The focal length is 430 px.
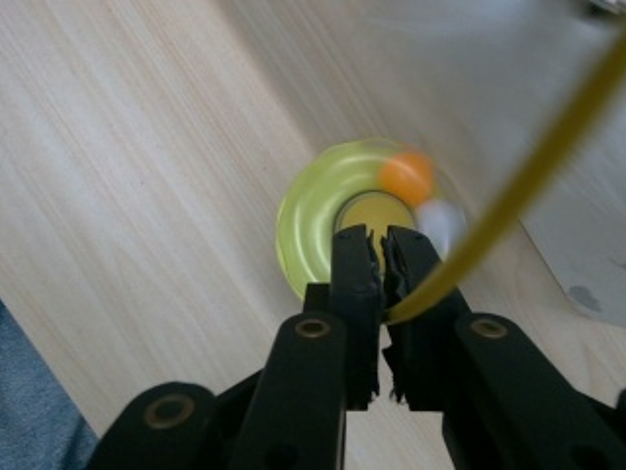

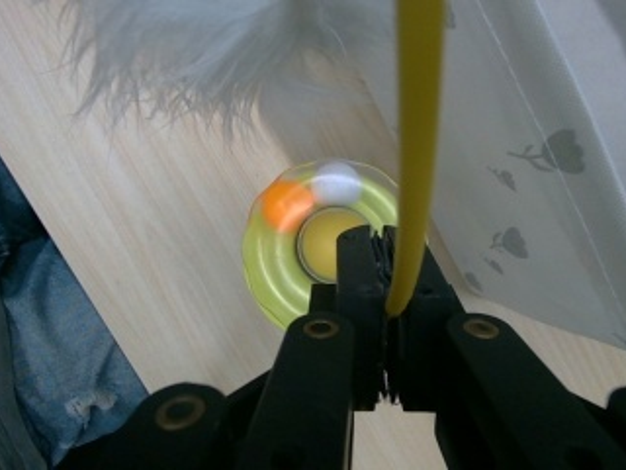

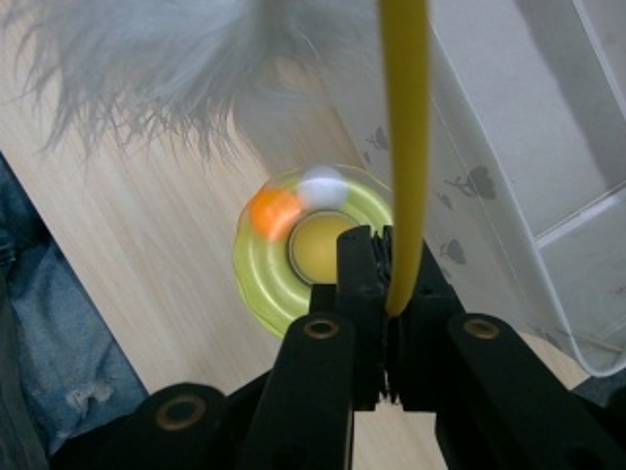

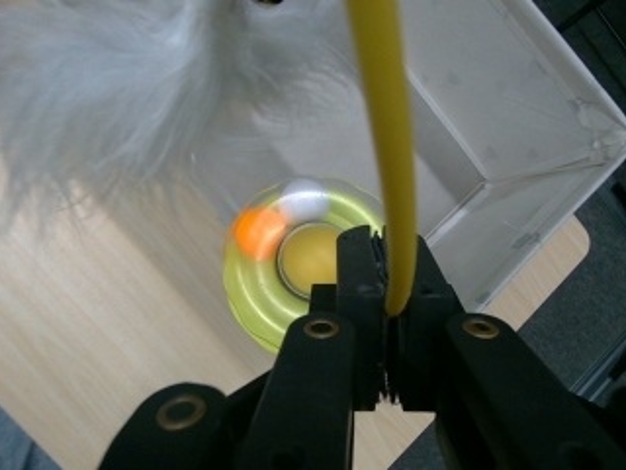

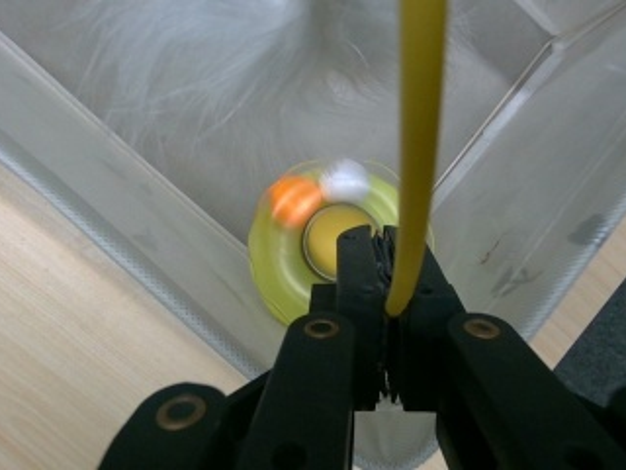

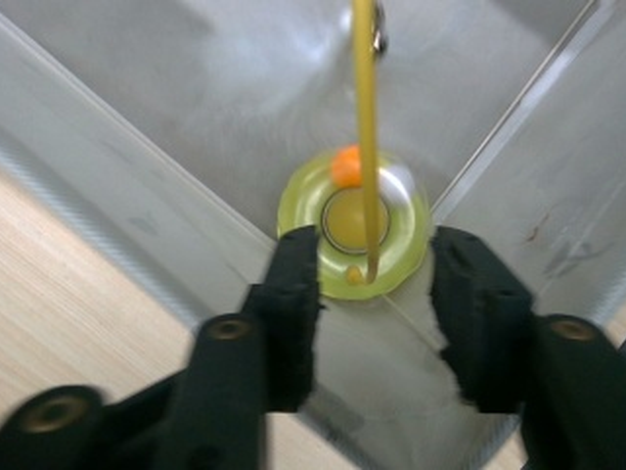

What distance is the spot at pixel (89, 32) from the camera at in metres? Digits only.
0.294

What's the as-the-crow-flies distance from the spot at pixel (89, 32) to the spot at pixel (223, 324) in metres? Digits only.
0.300

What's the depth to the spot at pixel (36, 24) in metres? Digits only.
0.297

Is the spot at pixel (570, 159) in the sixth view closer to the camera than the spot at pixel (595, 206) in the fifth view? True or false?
False.

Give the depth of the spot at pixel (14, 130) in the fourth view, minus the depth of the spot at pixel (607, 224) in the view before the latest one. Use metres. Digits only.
0.304

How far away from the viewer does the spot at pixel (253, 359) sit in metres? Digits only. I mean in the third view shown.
0.385

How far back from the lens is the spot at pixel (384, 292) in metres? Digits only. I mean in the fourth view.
0.085

